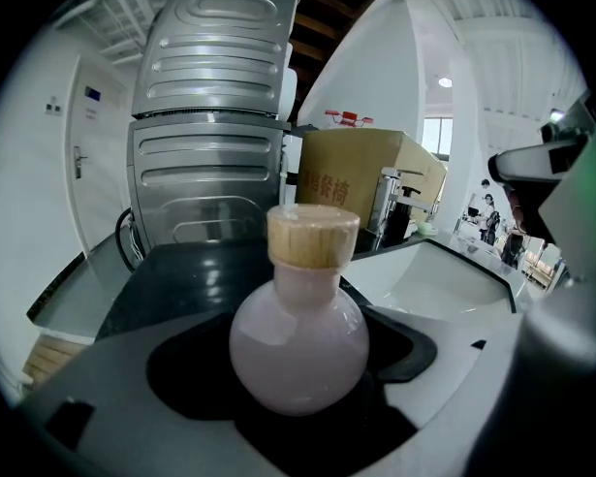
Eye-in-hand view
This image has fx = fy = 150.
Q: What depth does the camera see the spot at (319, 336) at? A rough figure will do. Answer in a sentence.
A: By my estimate, the spot at (319, 336) is 0.07 metres from the camera.
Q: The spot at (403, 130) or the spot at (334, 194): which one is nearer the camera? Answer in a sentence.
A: Weighing the spot at (403, 130) against the spot at (334, 194) for camera distance, the nearer is the spot at (334, 194).
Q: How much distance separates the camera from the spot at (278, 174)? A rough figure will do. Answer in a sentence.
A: The distance from the camera to the spot at (278, 174) is 0.48 metres.
